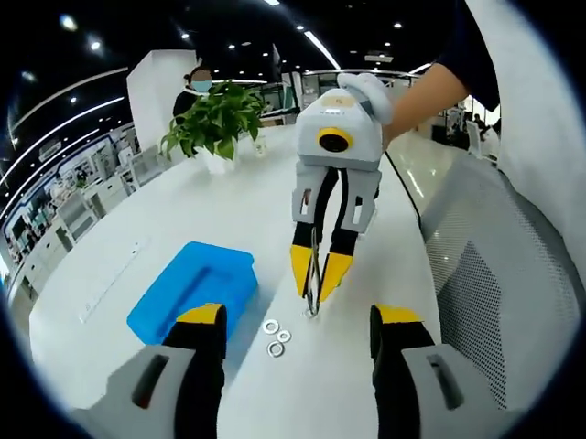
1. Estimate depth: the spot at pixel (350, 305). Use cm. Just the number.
21.0
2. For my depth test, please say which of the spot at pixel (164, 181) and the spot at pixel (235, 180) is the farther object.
spot at pixel (164, 181)
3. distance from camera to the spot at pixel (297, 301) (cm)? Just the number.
22.5
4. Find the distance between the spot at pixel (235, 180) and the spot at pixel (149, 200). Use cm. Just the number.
38.3
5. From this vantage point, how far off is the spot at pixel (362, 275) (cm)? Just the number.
24.4
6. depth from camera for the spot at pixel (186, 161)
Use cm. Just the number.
104.0
